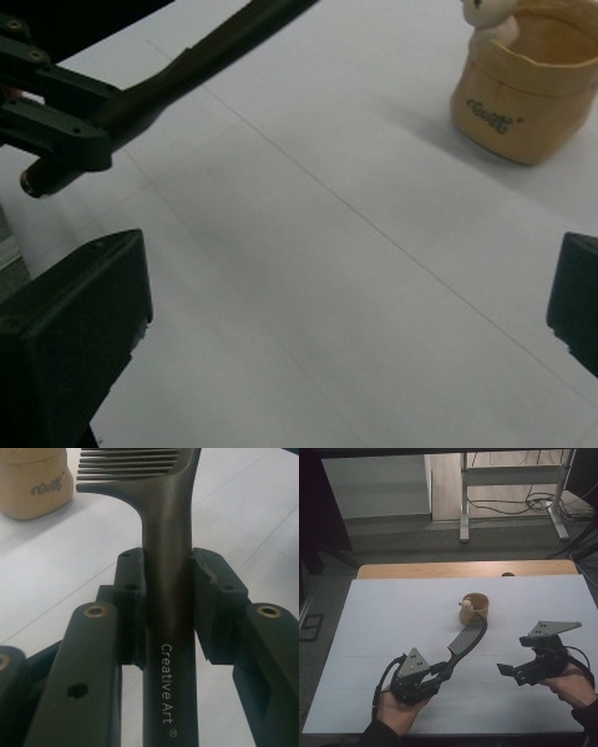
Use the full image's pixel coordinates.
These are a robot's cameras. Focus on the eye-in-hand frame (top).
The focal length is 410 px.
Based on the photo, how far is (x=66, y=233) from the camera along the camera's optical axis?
31.3 cm

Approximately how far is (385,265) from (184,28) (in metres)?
0.365

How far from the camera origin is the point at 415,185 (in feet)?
0.897

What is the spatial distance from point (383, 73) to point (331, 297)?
8.18 inches

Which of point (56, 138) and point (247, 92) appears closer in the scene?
point (56, 138)

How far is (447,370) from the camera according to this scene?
206mm

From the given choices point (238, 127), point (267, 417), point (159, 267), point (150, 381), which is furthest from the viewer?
point (238, 127)

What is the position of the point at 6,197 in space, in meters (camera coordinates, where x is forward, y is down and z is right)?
(0.349, -0.023, -0.248)

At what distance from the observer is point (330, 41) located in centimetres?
38.6

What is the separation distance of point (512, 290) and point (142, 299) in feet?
0.668

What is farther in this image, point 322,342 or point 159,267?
point 159,267

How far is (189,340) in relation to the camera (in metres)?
0.244

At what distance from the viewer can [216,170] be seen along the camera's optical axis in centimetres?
32.0

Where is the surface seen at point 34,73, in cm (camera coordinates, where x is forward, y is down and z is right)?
(18.3, -6.7, -11.8)

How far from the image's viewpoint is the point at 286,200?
0.945ft

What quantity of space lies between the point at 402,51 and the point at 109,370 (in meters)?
0.357

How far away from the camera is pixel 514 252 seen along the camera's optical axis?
23.3 centimetres

